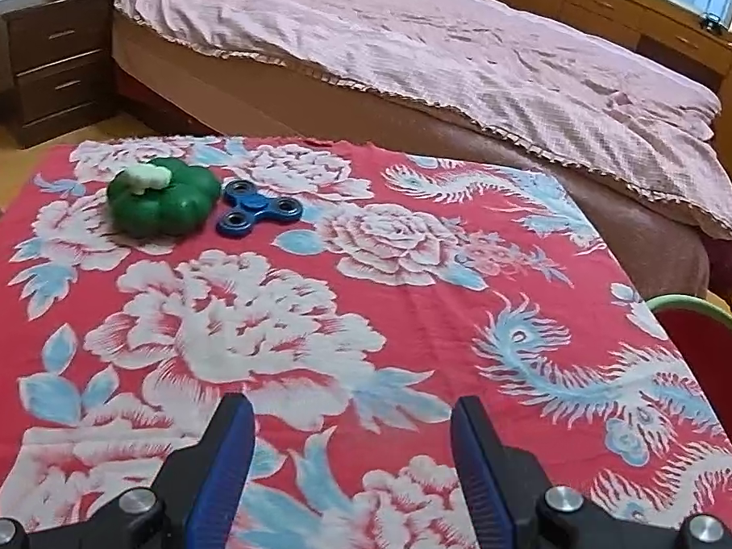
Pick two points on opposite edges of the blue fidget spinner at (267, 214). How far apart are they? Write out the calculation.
Actual size ≈ 5.8 cm
Endpoints: (228, 206), (297, 220)
Size in pixels = √((297 − 228)² + (220 − 206)²) = 70 px
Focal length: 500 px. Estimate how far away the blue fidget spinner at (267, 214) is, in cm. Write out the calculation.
Distance = focal length × actual size ÷ size in pixels = 500 × 5.8 ÷ 70 = 41.4 cm
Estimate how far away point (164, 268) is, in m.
0.335
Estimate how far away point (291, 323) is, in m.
0.316
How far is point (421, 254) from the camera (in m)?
0.393
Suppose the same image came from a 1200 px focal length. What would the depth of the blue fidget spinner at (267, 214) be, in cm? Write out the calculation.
Distance = focal length × actual size ÷ size in pixels = 1200 × 5.8 ÷ 70 = 99.4 cm
